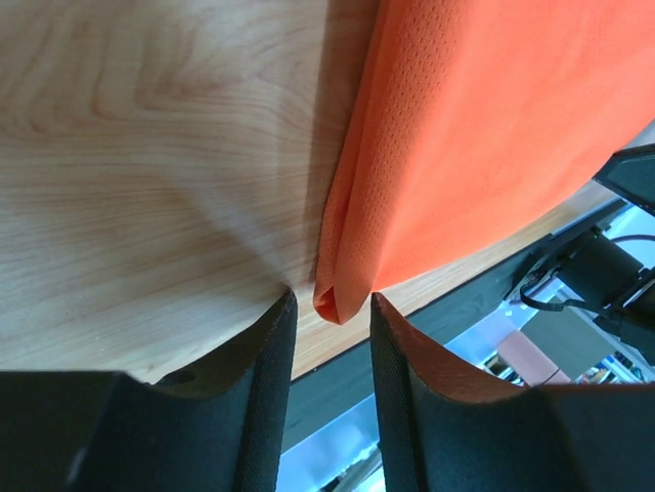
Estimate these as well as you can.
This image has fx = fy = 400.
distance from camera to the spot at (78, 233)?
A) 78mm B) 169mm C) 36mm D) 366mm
A)

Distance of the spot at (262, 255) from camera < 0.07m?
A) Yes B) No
B)

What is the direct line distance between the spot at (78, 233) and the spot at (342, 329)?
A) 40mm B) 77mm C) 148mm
C)

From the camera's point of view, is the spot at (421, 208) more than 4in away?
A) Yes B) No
A)

